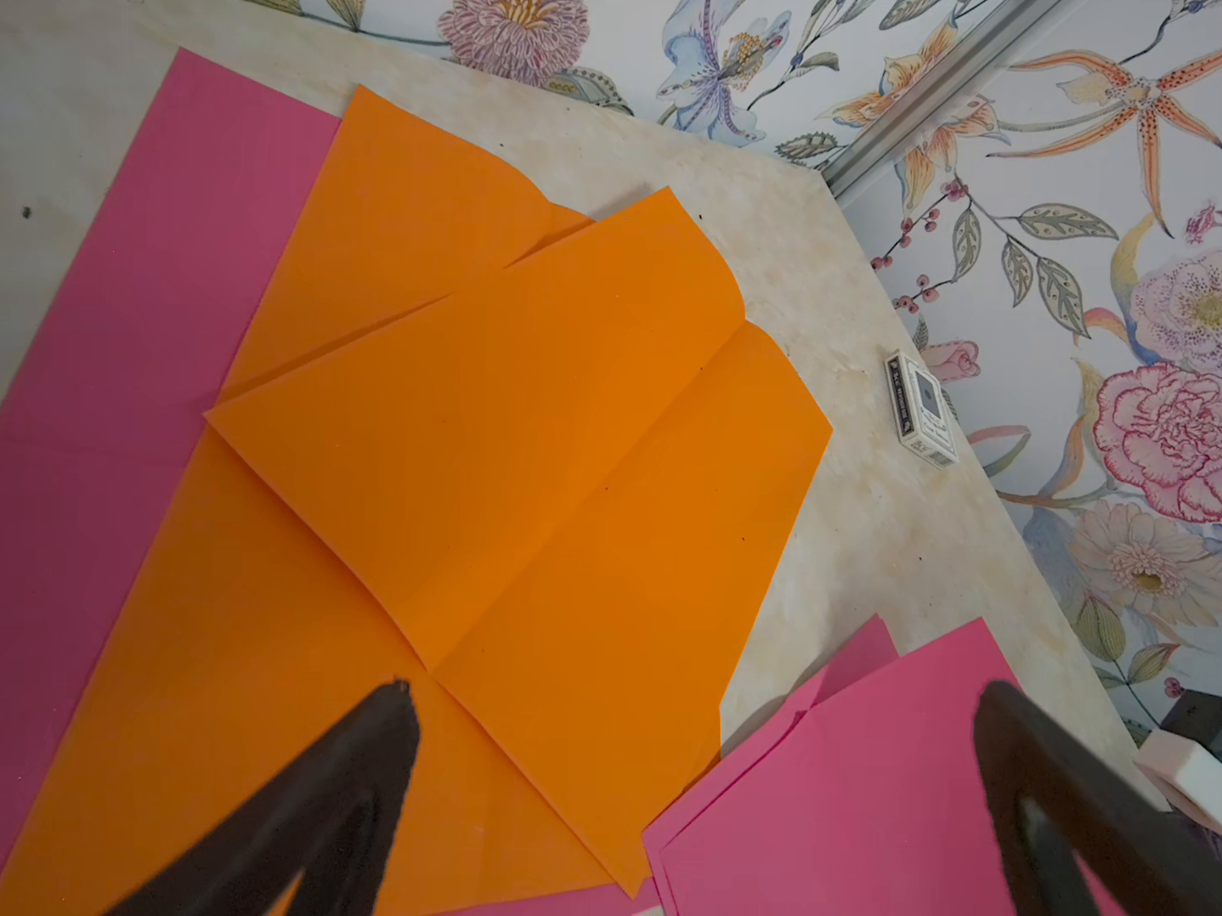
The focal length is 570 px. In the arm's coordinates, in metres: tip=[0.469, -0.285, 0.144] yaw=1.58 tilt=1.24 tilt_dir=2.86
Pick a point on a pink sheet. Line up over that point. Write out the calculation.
Pink sheet: at (27, 514)
Going straight down, the gripper lands at: (423, 789)
Offset right in the picture ≈ -0.116 m
Offset up in the picture ≈ 0.049 m
Picture right, in the arm's axes = (cos(yaw), sin(yaw)) = (cos(1.58), sin(1.58)) = (-0.009, 1.000)
Picture up, in the arm's axes = (-sin(yaw), cos(yaw)) = (-1.000, -0.009)
Move = offset right × picture right + offset up × picture up = -0.116 × (-0.009, 1.000) + 0.049 × (-1.000, -0.009) = (-0.048, -0.116) m
Goal = tip + move = (0.469, -0.285) + (-0.048, -0.116) = (0.421, -0.401) m
Length of the move = √((-0.048)² + (-0.116)²) = 0.126 m
Lined up before the move (within 0.02 m)? 0.126 ≥ 0.02, so no
